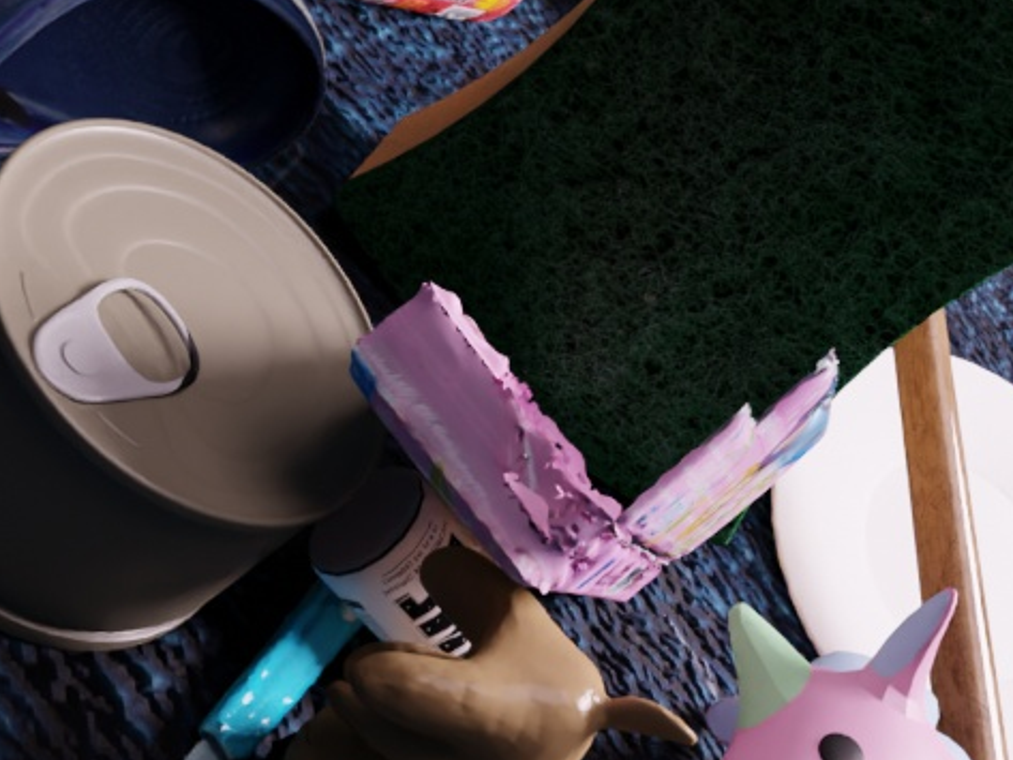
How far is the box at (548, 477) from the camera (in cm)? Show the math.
Opposite edges: (352, 350), (823, 431)
Actual size ≈ 14.6 cm
Size in the image = √((823 - 352)² + (431 - 350)²) = 478 px
Focal length ≈ 1970 px
Distance from the camera = focal length · actual size / size in the image = 1970 · 14.6 / 478 = 60.2 cm
